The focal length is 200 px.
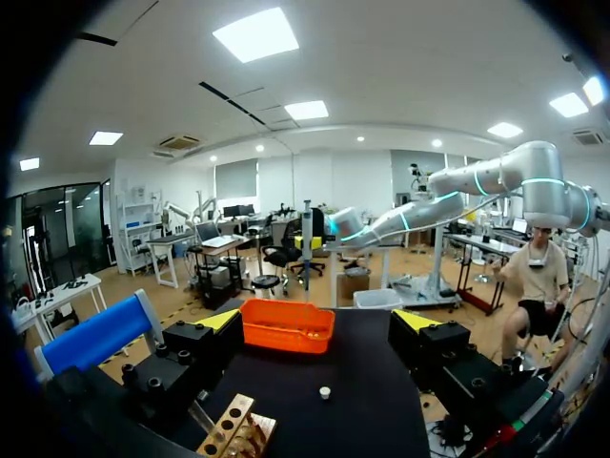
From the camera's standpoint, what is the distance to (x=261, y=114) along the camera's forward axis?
2.706 metres

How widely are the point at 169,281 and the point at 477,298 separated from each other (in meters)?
4.335

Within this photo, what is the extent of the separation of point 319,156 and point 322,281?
3.469 m

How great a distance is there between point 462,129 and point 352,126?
2241 mm

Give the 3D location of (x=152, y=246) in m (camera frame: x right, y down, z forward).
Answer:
(-2.661, 0.135, 2.547)

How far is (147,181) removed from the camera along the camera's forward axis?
11.392ft

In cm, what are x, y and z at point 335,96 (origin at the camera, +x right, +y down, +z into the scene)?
(29.5, -195.8, 229.3)

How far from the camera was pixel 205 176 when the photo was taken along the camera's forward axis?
5596 millimetres

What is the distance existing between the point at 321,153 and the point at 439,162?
3.339 m

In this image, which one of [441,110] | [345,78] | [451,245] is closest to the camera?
[345,78]

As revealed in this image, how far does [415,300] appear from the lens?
6.430 ft

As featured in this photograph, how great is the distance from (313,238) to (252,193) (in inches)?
221.31

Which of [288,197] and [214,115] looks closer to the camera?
[214,115]

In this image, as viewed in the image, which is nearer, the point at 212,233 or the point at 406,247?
the point at 212,233

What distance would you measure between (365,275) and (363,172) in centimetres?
355.3

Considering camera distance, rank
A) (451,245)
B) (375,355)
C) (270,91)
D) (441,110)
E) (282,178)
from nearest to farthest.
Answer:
(375,355) < (270,91) < (441,110) < (451,245) < (282,178)

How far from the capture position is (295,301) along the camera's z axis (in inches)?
92.21

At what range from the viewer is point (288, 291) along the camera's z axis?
2.597 m

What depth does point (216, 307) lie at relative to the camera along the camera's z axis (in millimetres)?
2116

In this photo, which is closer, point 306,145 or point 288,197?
point 306,145

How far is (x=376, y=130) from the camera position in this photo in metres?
3.370

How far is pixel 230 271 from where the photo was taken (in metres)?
2.658

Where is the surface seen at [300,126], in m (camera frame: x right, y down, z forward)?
(-0.267, -2.146, 3.453)
